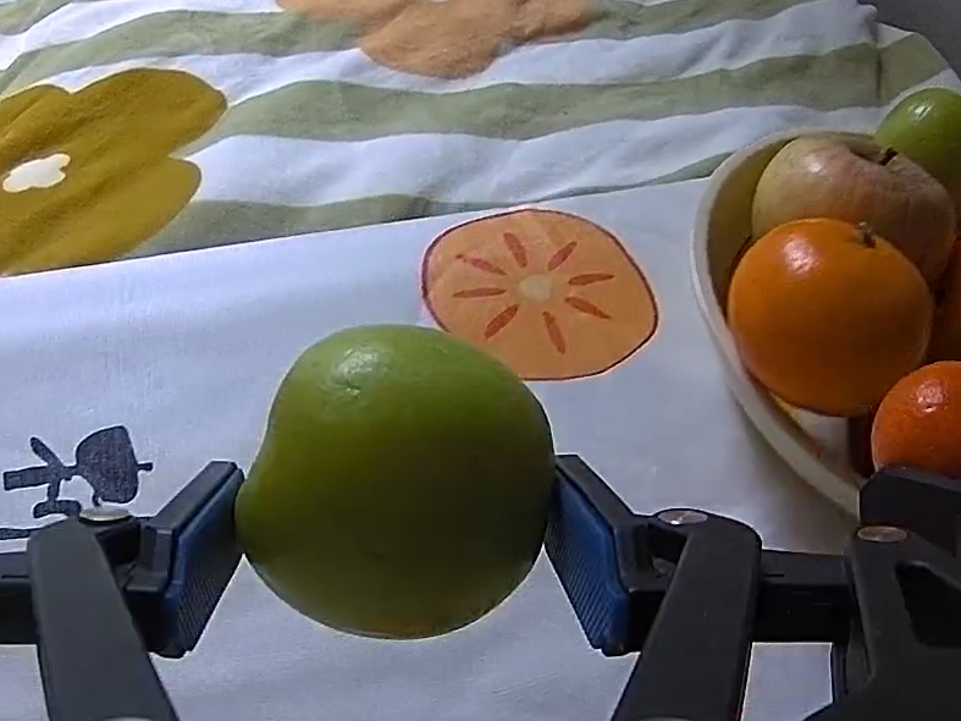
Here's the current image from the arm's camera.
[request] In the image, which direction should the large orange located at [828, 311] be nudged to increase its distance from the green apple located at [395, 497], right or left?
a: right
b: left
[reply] a
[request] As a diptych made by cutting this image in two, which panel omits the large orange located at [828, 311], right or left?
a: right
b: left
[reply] b
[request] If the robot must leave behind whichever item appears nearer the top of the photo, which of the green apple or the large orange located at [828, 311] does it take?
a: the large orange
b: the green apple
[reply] b
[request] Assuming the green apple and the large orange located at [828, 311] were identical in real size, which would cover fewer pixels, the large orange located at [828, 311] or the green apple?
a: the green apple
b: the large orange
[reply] b
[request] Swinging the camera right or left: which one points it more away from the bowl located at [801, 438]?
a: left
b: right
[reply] a
